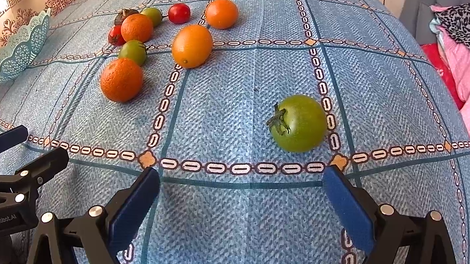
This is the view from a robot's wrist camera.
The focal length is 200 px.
**Edge to edge, how wide is the green tomato near <298, 123>?**
approx. 1.3 inches

**Range to the smooth orange fruit near <121, 77>?**
approx. 5.5 inches

**Which of the dark wrinkled fruit near <124, 12> or the green tomato near <298, 123> is the shorter distance from the camera?**
the green tomato

**Report the depth value at the green fruit near <134, 50>.**
approx. 6.7 inches

